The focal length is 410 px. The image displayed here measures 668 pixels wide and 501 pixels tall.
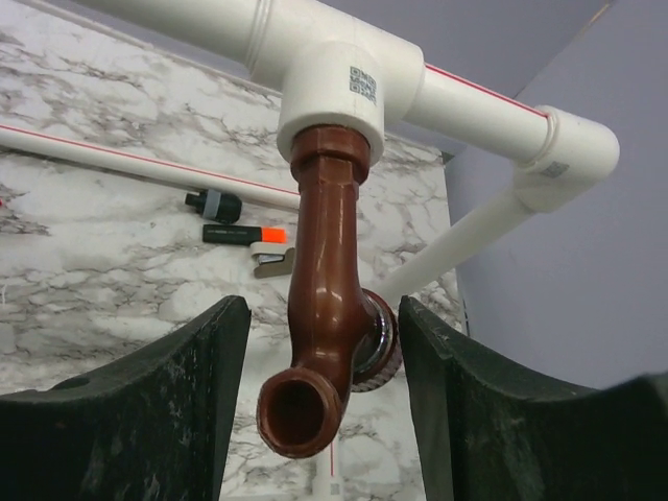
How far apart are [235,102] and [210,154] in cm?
11.5

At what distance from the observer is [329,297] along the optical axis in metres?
0.114

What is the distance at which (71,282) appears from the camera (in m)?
0.428

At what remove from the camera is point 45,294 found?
16.24 inches

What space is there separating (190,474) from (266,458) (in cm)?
38.4

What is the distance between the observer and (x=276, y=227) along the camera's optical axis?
562 millimetres

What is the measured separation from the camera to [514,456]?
56 mm

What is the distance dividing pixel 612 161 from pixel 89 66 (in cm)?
62.3

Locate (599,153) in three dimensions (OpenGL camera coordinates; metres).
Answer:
(0.125, 0.047, -0.192)

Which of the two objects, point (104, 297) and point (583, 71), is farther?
point (583, 71)

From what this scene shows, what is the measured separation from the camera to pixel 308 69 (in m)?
0.135

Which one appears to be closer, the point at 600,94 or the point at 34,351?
the point at 34,351

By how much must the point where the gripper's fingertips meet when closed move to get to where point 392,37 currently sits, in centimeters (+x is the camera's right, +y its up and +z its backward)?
(2.7, 10.2, -0.5)

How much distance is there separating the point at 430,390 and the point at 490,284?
603 mm

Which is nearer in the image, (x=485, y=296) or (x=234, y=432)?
(x=234, y=432)

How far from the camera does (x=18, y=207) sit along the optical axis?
437mm

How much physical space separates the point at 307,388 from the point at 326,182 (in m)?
0.063

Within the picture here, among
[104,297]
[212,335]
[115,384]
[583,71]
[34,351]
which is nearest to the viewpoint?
[115,384]

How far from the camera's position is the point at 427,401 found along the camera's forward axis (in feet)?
0.323

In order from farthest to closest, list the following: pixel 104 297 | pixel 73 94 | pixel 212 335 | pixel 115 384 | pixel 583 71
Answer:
pixel 583 71 → pixel 73 94 → pixel 104 297 → pixel 212 335 → pixel 115 384

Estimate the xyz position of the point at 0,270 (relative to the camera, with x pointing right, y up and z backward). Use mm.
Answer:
(-338, -17, -405)

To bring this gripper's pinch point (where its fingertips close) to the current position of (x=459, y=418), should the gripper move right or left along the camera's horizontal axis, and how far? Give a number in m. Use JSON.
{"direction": "right", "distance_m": 0.028}

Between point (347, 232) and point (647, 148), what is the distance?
1.655ft

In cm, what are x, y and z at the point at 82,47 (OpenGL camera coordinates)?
(-35.0, 28.4, -55.6)

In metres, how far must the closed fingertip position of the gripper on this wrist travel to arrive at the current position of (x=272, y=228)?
0.407

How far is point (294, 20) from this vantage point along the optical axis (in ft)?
0.445

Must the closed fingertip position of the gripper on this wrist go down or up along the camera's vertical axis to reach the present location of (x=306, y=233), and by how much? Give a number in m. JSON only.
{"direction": "up", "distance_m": 0.026}
